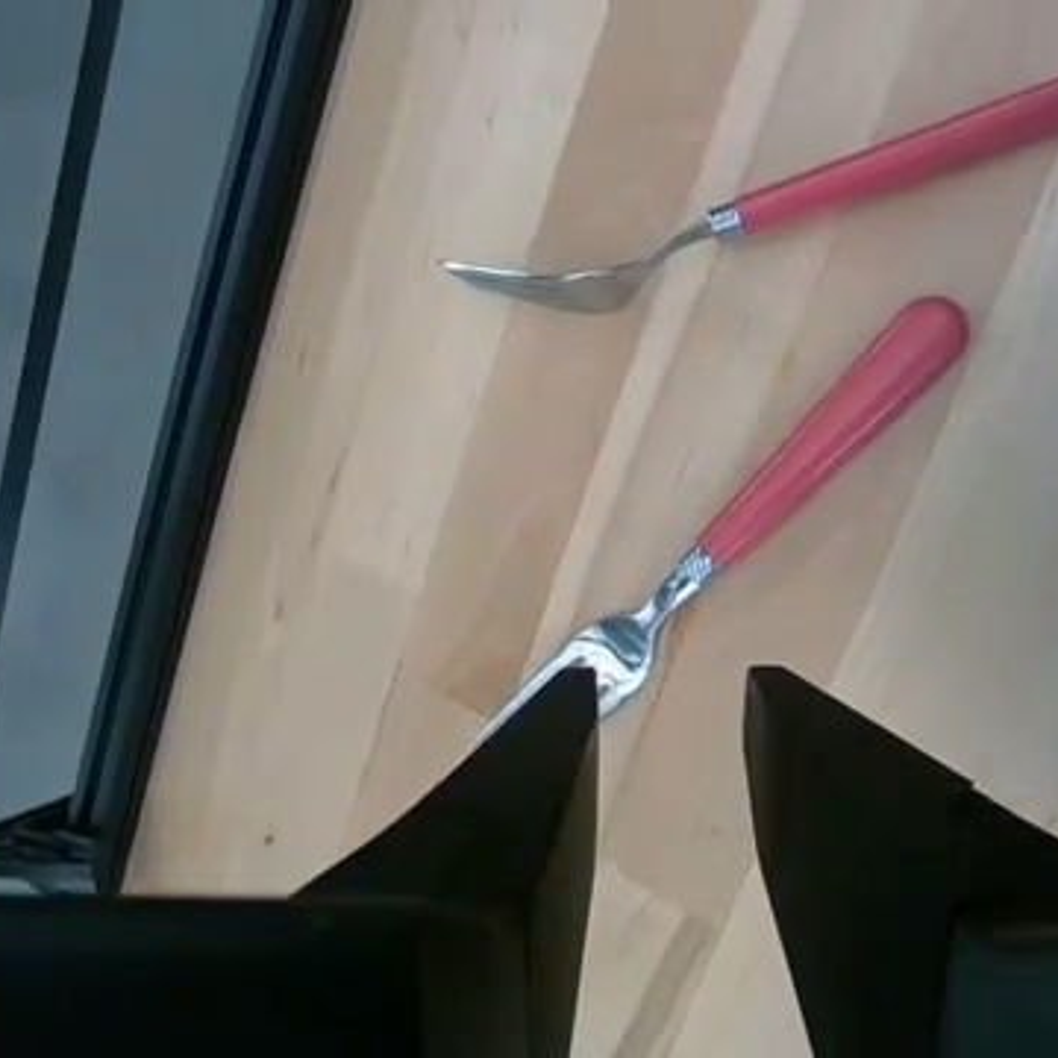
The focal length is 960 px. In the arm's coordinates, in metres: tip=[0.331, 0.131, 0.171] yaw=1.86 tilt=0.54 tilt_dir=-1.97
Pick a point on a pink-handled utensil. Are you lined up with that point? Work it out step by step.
Pink-handled utensil: pixel (1030, 116)
Spot straight below the gripper: (879, 595)
Gap right in the image ≈ 0.039 m
Gap up in the image ≈ 0.124 m
Image right, in the arm's axes = (cos(yaw), sin(yaw)) = (cos(1.86), sin(1.86)) = (-0.285, 0.958)
Image up, in the arm's axes = (-sin(yaw), cos(yaw)) = (-0.958, -0.285)
Move = gap right × image right + gap up × image up = 0.039 × (-0.285, 0.958) + 0.124 × (-0.958, -0.285) = (-0.130, 0.002) m
Goal = tip + move = (0.331, 0.131) + (-0.130, 0.002) = (0.201, 0.133) m
Distance to move = √((-0.130)² + 0.002²) = 0.130 m
Lined up (within 0.02 m)? 0.130 ≥ 0.02, so no
